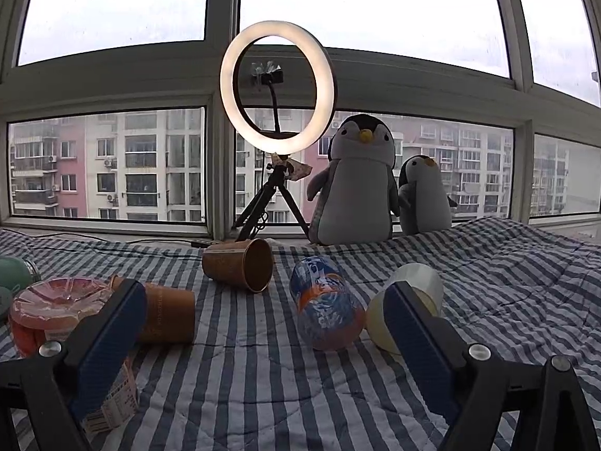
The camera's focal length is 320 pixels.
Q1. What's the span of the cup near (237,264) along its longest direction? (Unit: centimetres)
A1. 10.2 cm.

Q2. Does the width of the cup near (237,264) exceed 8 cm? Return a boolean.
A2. False

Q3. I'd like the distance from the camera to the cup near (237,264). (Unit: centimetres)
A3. 41.3 cm.

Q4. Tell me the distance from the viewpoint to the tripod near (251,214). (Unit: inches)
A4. 24.9 in.

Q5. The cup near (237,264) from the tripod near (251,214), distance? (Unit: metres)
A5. 0.226 m.

